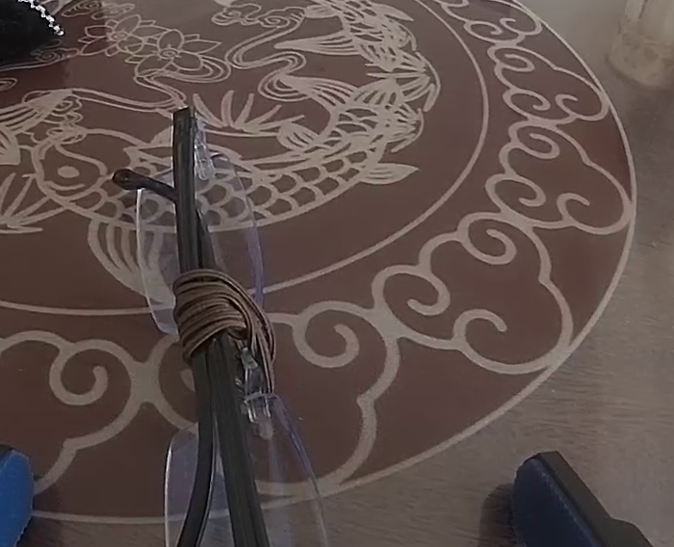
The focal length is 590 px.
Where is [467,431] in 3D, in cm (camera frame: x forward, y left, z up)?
(13.0, -3.0, -3.6)

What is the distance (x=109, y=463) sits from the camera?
4.55 inches

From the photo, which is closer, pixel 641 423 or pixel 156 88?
pixel 641 423

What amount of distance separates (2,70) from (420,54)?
168 millimetres

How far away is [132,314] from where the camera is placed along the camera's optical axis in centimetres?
13.9

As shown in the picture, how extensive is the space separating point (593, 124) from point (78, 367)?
198 mm

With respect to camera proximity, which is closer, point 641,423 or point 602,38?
point 641,423

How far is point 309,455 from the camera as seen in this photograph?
0.401 ft

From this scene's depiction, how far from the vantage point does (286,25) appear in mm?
231

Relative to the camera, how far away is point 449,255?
161 millimetres

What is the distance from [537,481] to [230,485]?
58 mm

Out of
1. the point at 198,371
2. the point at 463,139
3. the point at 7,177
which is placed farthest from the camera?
the point at 463,139

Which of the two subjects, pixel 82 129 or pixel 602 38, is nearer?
pixel 82 129

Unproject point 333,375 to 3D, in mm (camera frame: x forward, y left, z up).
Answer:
(135, 1, -23)

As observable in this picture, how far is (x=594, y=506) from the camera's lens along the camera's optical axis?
0.092m

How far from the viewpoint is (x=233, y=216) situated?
0.531 ft

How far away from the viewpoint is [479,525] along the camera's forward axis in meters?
0.116

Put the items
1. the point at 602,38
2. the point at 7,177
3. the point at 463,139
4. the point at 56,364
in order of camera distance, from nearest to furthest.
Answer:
the point at 56,364 → the point at 7,177 → the point at 463,139 → the point at 602,38

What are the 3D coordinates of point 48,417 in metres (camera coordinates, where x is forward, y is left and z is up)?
(0.120, 0.064, -0.033)

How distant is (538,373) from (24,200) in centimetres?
15.1

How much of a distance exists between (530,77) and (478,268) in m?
0.111

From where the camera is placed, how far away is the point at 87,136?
17.8 cm

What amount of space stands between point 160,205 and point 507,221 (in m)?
0.101
